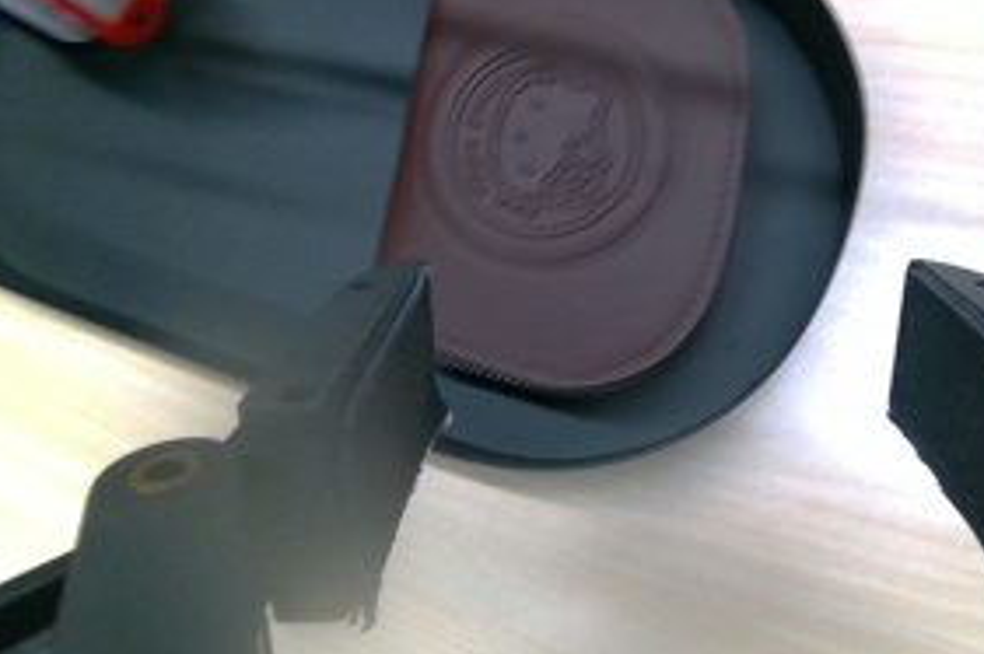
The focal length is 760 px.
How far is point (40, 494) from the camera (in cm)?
21.5
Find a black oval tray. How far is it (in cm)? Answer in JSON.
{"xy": [803, 71], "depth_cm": 20.5}
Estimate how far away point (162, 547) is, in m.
0.057
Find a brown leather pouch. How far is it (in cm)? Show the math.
Location: (576, 162)
Endpoints: (406, 132), (735, 200)
Apparent span = sqrt((735 - 406)^2 + (200 - 132)^2) = 336 px
True span ≈ 9.0 cm
Distance = focal length * true span / apparent span = 760 * 9.0 / 336 = 20.4 cm
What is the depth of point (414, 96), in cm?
21.0
